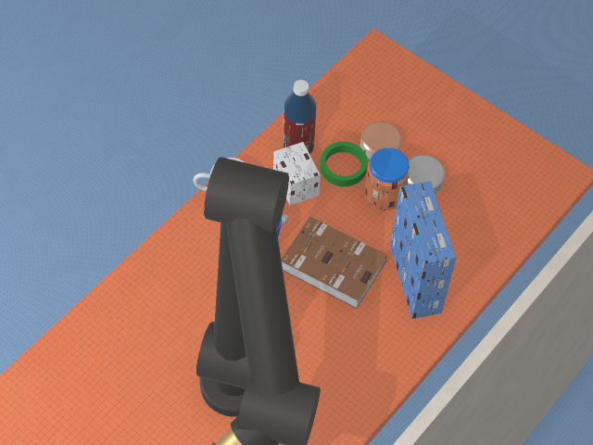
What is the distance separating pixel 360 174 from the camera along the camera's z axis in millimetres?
2467

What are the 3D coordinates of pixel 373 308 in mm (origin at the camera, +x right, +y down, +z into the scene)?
(150, 166, 2332)

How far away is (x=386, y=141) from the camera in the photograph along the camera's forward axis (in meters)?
2.50

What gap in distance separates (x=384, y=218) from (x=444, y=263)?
0.31 meters

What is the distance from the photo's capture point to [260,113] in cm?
348.2

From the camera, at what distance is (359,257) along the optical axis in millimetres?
2353

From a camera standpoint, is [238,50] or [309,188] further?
[238,50]

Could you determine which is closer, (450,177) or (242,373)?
(242,373)

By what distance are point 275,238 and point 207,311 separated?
507 millimetres

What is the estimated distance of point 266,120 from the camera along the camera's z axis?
3470mm

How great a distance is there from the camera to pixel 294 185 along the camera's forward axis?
239.5 cm

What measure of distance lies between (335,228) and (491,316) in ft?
2.87

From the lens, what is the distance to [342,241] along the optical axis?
237.1 cm

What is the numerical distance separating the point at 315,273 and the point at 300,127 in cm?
30.5

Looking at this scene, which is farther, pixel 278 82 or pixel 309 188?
pixel 278 82

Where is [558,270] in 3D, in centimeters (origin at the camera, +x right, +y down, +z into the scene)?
(38.0, 6.9, 174.2)

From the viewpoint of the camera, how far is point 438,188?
8.080ft
